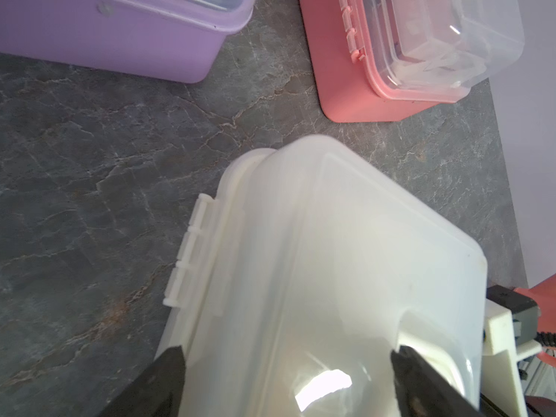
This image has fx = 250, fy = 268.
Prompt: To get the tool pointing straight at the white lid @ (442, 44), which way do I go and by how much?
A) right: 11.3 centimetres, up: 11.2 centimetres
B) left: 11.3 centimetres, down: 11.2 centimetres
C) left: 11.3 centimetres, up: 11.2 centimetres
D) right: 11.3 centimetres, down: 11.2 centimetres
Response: A)

